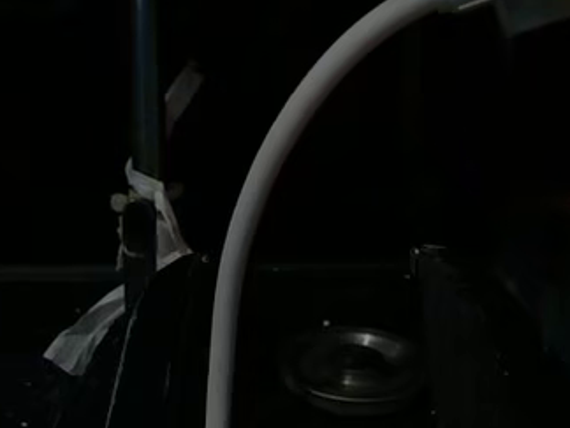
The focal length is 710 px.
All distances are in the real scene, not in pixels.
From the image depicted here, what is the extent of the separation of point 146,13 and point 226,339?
143 millimetres

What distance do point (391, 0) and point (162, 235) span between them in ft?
0.455

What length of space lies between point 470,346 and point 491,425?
0.010m

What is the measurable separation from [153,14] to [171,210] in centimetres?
8.6

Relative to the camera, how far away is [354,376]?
38.4cm

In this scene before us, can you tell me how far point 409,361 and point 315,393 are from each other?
56 millimetres

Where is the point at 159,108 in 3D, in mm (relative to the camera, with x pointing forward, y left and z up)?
(323, 58, 49)

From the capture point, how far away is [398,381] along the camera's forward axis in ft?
1.254

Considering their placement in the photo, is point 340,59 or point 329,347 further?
point 329,347

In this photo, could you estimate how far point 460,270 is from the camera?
0.321ft

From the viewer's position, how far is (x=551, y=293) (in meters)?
0.358

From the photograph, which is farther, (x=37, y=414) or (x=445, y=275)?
(x=37, y=414)

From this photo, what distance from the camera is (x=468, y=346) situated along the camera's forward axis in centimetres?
8.8

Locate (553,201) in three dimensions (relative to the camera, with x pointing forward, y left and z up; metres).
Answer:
(0.369, -0.136, 0.007)

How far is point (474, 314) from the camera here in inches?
3.48

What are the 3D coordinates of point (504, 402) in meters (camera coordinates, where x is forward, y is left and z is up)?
(0.078, -0.023, -0.020)

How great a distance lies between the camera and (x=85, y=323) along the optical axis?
12.59 inches

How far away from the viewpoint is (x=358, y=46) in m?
0.241

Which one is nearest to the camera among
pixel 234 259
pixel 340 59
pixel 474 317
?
pixel 474 317

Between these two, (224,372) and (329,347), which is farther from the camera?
(329,347)

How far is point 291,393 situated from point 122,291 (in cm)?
11.1

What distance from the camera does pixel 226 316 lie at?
0.301m

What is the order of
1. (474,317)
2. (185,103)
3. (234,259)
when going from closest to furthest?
1. (474,317)
2. (234,259)
3. (185,103)
